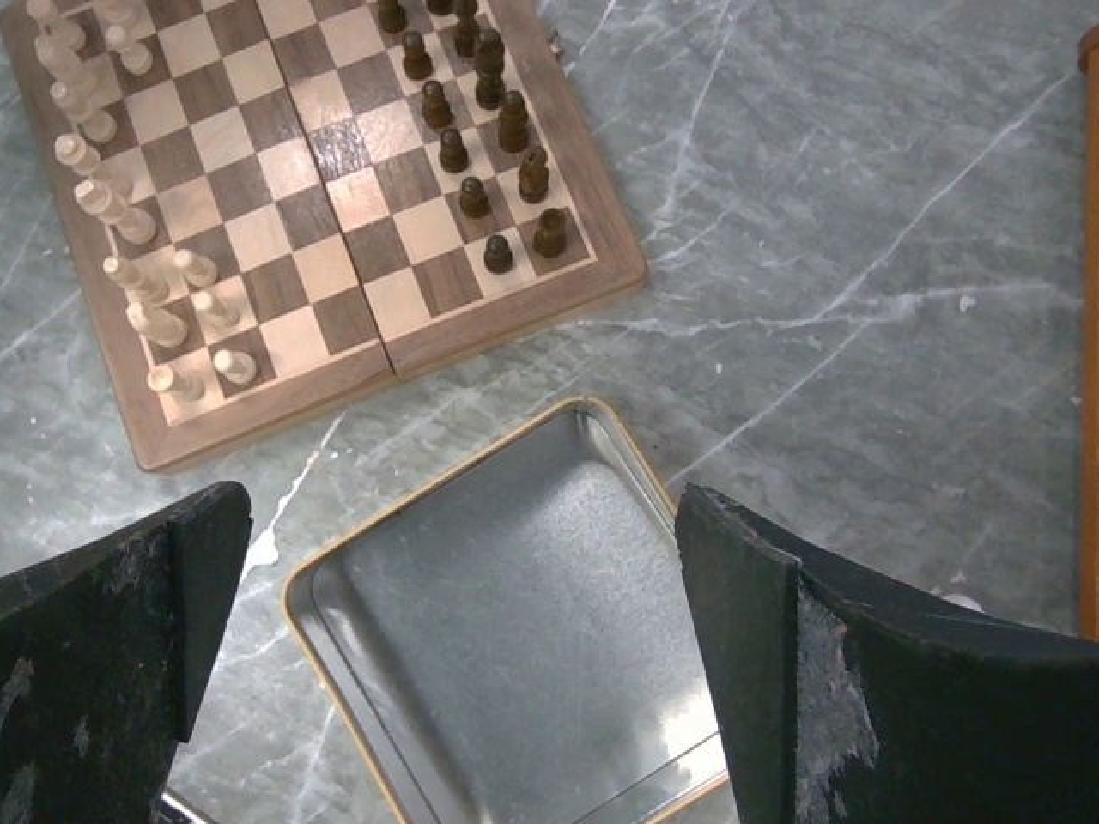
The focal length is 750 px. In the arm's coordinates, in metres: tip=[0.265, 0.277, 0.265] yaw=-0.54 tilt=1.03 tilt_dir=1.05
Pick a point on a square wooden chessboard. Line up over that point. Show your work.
Square wooden chessboard: at (270, 146)
Going straight down, the gripper lands at: (500, 516)
Offset right in the image ≈ -0.124 m
Offset up in the image ≈ 0.201 m
Image right, in the arm's axes = (cos(yaw), sin(yaw)) = (cos(-0.54), sin(-0.54)) = (0.858, -0.514)
Image up, in the arm's axes = (-sin(yaw), cos(yaw)) = (0.514, 0.858)
Move = offset right * image right + offset up * image up = -0.124 * (0.858, -0.514) + 0.201 * (0.514, 0.858) = (-0.003, 0.236) m
Goal = tip + move = (0.265, 0.277) + (-0.003, 0.236) = (0.262, 0.513) m
Distance to move = sqrt((-0.003)^2 + 0.236^2) = 0.236 m
Lined up already (within 0.02 m)? 0.236 >= 0.02, so no
